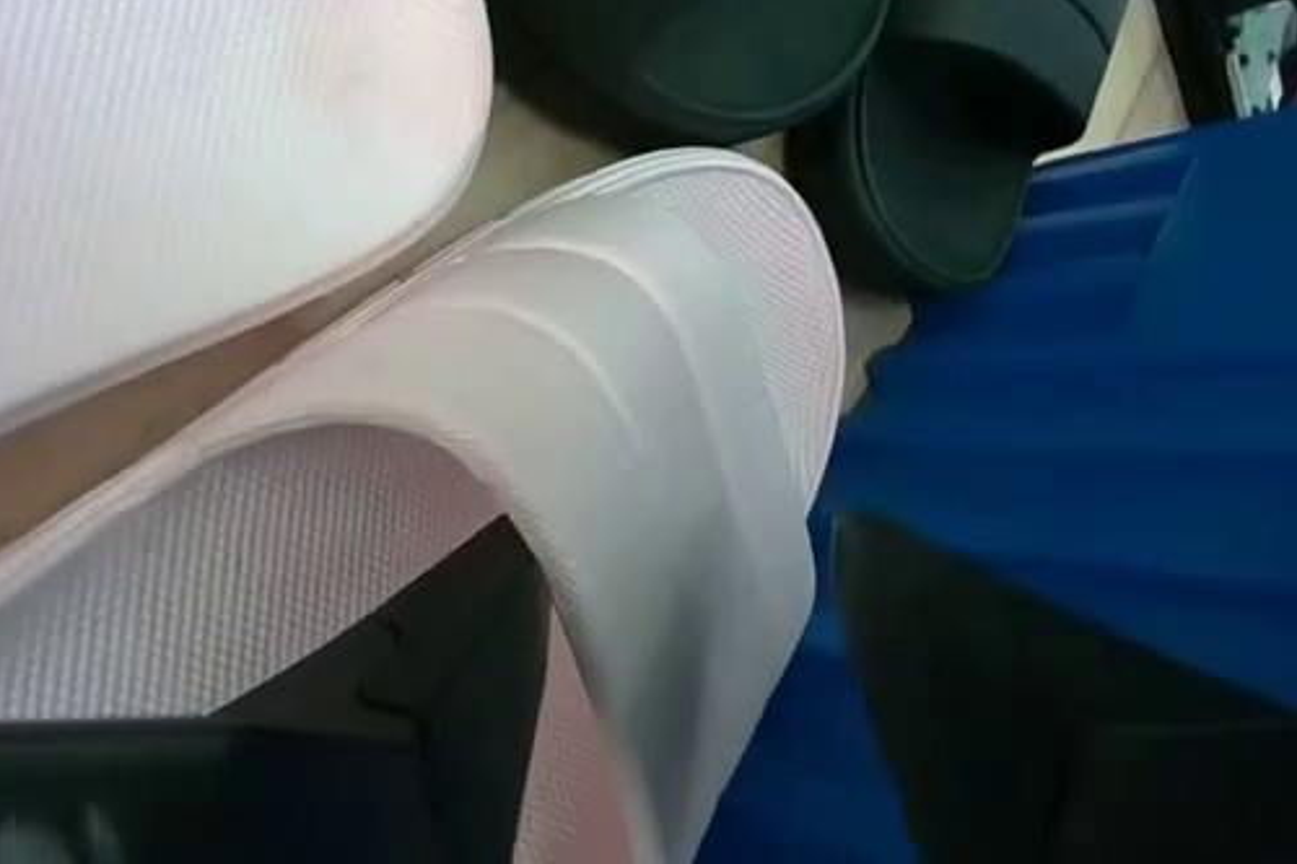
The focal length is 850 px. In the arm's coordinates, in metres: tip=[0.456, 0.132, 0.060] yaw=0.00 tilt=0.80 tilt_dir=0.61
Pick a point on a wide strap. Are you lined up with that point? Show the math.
Wide strap: at (665, 424)
Where the gripper would land, going straight down: (664, 530)
Error right in the picture ≈ 0.004 m
Error up in the picture ≈ 0.014 m
Picture right, in the arm's axes = (cos(yaw), sin(yaw)) = (cos(0.00), sin(0.00)) = (1.000, 0.000)
Picture up, in the arm's axes = (-sin(yaw), cos(yaw)) = (0.000, 1.000)
Move = error right × picture right + error up × picture up = 0.004 × (1.000, 0.000) + 0.014 × (0.000, 1.000) = (0.004, 0.014) m
Target = tip + move = (0.456, 0.132) + (0.004, 0.014) = (0.460, 0.146) m
Distance to move = √(0.004² + 0.014²) = 0.015 m
Lined up (within 0.02 m)? 0.015 < 0.02, so yes
